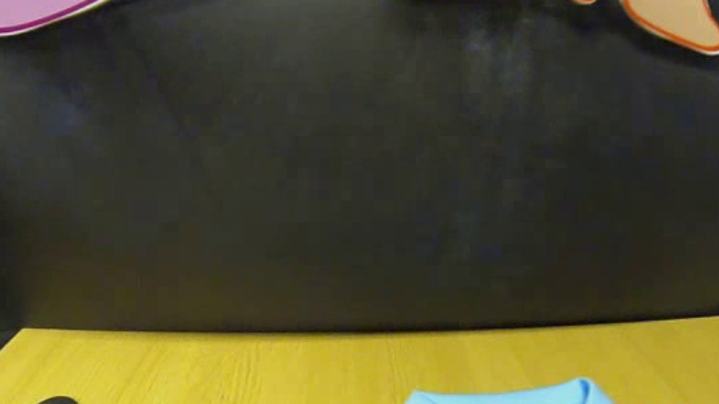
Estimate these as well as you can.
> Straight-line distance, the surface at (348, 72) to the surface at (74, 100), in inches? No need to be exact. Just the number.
8
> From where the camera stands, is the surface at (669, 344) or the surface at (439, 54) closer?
surface at (439, 54)
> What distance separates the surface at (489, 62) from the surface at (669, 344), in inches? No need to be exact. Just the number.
13
